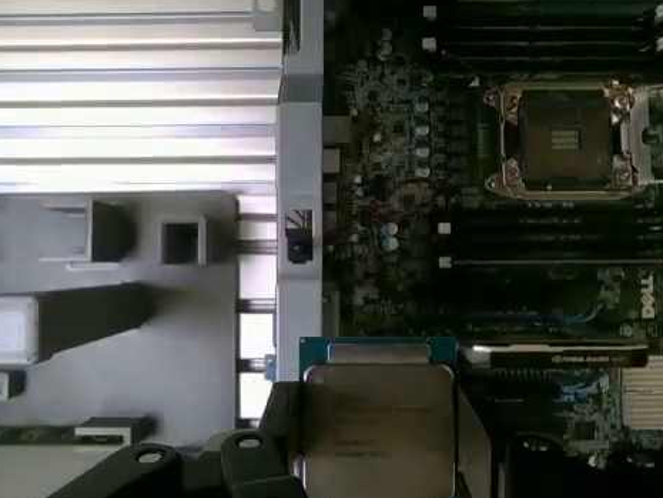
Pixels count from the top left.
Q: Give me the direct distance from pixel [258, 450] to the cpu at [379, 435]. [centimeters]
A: approx. 5.7 cm
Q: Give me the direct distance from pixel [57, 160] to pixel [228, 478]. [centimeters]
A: approx. 34.8 cm
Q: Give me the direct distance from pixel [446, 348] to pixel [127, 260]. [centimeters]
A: approx. 27.0 cm
